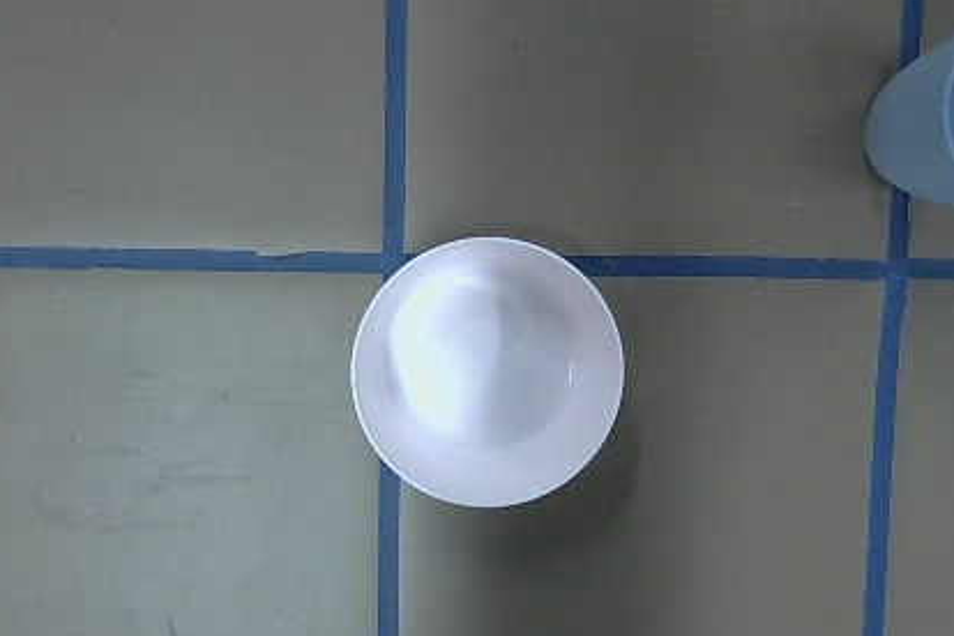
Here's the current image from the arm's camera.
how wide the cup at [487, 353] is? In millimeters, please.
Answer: 119
